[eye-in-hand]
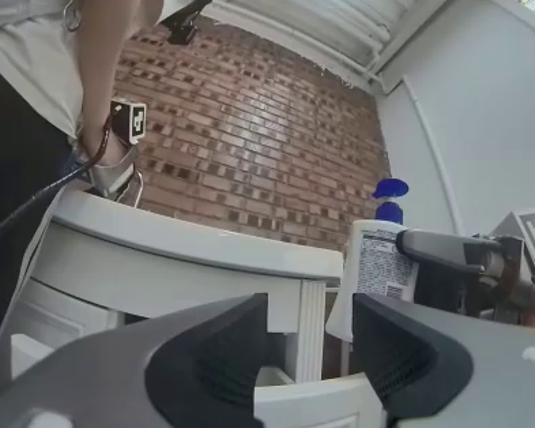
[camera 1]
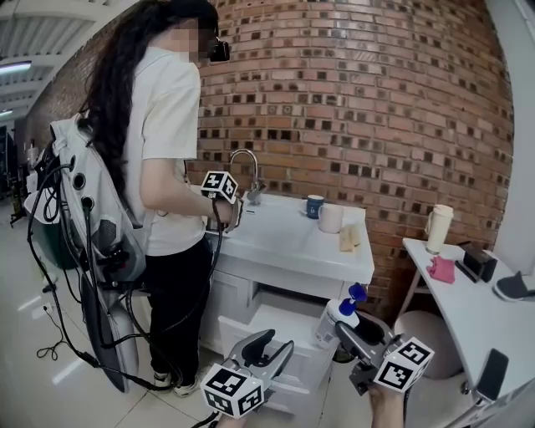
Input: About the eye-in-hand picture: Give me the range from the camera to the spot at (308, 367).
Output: 12.5 inches
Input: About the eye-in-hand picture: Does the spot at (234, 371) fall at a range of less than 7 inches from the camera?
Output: Yes
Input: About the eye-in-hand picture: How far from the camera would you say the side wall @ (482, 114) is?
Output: 29.4 inches
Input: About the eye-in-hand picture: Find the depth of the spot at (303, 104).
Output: 47.9 inches
